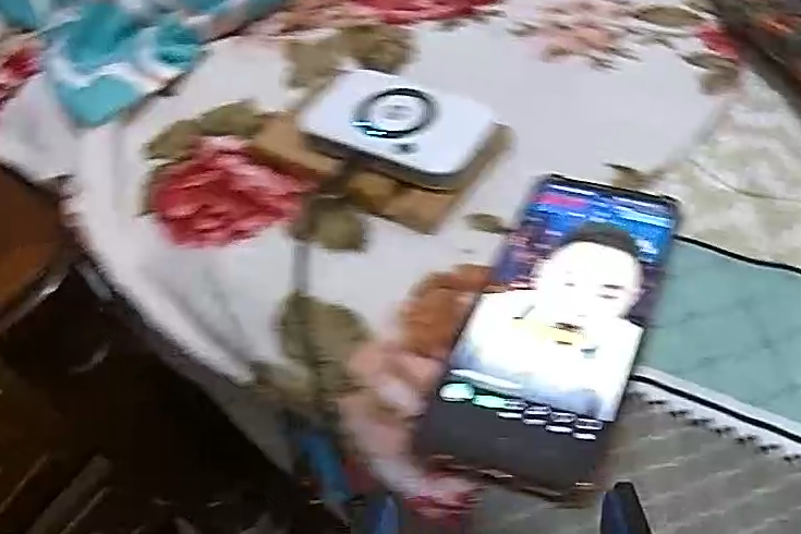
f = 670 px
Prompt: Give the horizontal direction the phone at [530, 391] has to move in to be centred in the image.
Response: left

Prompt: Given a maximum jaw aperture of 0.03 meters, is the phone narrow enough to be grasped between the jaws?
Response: no

